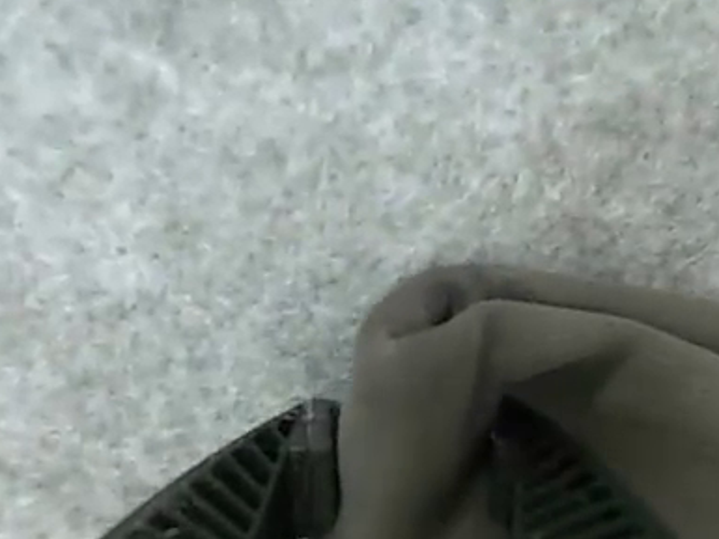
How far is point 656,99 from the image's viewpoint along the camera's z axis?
111mm

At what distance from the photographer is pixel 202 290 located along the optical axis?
4.67 inches

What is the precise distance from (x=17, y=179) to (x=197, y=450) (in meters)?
0.046

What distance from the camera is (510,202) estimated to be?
11.5 cm

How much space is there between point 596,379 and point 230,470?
52mm

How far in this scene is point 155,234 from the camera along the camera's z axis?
0.115 m

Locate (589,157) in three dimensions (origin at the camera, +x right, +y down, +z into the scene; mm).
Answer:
(31, -15, 114)

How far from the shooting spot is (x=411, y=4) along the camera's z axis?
10.6 centimetres

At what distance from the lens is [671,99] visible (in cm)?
11.1

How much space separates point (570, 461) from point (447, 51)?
5.5cm

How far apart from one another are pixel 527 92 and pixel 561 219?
0.018m

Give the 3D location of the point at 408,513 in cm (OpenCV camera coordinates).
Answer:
(0.7, 3.4, 11.8)

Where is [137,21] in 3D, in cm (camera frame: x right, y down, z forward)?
(-2.7, -3.1, 10.6)

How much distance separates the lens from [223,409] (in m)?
0.125

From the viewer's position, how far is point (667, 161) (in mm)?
114

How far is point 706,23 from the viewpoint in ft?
0.355
